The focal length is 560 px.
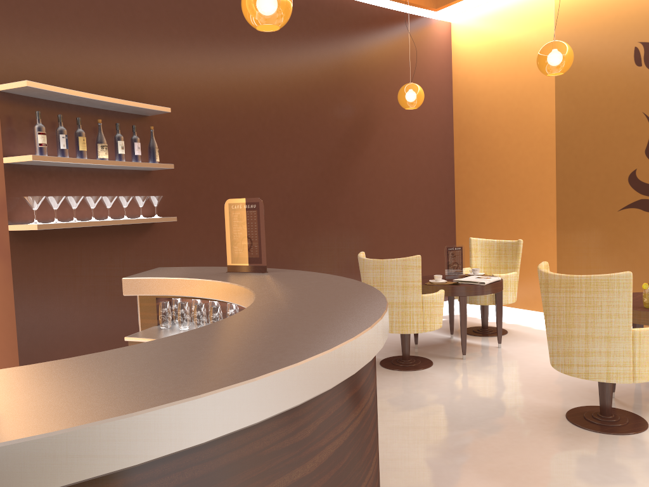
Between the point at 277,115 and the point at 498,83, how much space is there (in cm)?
291

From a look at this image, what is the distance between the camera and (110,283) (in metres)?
4.29

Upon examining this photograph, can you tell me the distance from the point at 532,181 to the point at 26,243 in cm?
532

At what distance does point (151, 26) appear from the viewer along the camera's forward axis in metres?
4.63

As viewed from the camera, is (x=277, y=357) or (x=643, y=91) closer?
(x=277, y=357)

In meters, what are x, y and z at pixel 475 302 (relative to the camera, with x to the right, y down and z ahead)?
(1.59, 0.62, 5.91)

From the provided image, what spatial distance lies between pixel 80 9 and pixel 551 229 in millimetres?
5191

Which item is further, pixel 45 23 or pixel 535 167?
pixel 535 167

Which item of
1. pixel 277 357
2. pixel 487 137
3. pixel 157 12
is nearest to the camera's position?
pixel 277 357

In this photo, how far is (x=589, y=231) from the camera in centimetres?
605

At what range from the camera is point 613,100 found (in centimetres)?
574

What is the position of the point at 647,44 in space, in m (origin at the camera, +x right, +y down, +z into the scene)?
(3.12, -1.92, 5.43)

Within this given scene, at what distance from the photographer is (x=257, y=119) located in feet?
18.4

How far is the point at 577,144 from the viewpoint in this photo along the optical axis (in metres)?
6.10

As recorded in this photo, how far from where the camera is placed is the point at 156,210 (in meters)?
4.53

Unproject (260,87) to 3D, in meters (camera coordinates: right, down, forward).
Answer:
(-0.64, -1.56, 5.63)

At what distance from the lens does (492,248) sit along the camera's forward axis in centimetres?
640

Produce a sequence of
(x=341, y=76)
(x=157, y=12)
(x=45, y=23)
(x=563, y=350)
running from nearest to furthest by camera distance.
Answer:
(x=563, y=350) → (x=45, y=23) → (x=157, y=12) → (x=341, y=76)

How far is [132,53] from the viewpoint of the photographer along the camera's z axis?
447 cm

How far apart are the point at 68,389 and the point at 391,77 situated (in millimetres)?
6313

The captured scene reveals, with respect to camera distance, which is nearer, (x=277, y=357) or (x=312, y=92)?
(x=277, y=357)

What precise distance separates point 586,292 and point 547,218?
11.1ft

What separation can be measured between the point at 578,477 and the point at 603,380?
26.1 inches
